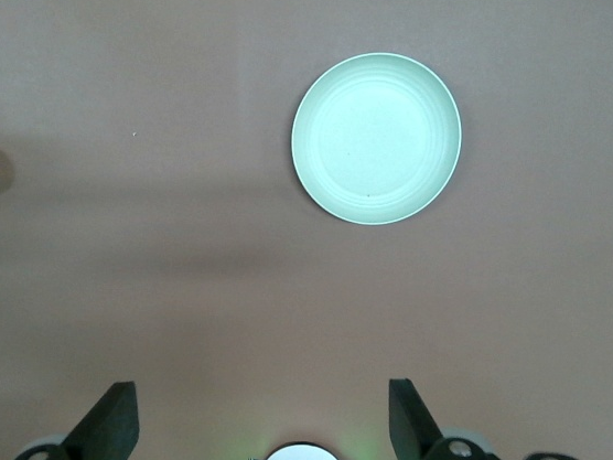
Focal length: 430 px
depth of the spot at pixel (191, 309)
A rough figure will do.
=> Depth: 659 mm.
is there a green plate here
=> yep
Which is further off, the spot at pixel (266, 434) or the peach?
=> I don't see the peach anywhere in the frame.
